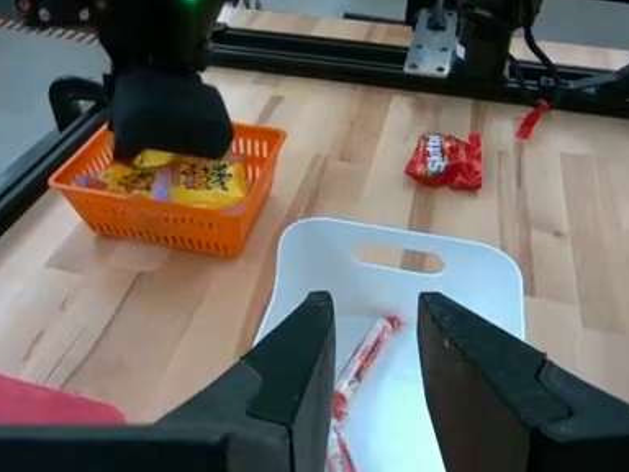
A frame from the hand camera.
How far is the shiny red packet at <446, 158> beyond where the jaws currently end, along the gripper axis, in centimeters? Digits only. 36.9
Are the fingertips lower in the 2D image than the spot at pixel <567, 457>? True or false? False
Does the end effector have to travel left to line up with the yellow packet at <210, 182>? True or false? True
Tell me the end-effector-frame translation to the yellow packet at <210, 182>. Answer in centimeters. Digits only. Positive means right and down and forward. [-10.4, 5.8, 30.2]
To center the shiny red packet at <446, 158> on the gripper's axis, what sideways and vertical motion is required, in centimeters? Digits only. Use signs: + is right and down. [9.3, 5.4]
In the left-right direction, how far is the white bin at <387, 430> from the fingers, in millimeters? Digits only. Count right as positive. 23
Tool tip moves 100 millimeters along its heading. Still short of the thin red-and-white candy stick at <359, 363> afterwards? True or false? True
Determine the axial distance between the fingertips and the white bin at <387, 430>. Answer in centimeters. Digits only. 14.7
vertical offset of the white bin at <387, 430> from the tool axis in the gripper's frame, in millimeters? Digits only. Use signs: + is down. 160
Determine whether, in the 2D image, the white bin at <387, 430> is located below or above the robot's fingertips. Below
